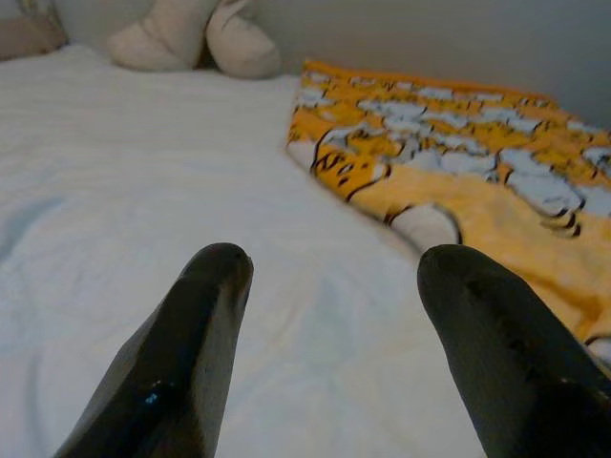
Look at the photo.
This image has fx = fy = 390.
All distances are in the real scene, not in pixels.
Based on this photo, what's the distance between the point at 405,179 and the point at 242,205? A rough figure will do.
About 21 cm

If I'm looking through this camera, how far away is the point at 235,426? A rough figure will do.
About 24 cm

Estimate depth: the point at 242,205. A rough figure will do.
About 47 cm

